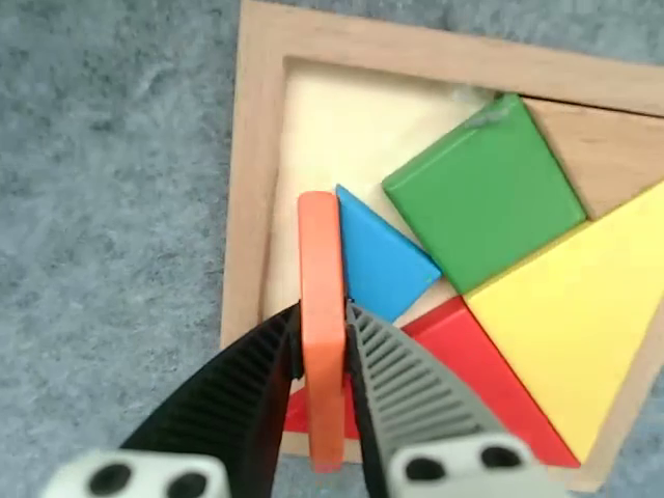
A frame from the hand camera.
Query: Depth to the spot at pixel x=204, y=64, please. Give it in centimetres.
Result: 11.2 centimetres
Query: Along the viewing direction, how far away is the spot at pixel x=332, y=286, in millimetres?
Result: 113 millimetres
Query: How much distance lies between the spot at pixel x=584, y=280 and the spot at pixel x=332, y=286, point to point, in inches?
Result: 2.6 inches
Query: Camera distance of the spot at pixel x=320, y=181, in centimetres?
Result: 12.0 centimetres
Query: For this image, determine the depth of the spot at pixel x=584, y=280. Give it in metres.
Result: 0.121 metres
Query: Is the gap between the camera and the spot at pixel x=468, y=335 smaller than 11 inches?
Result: yes
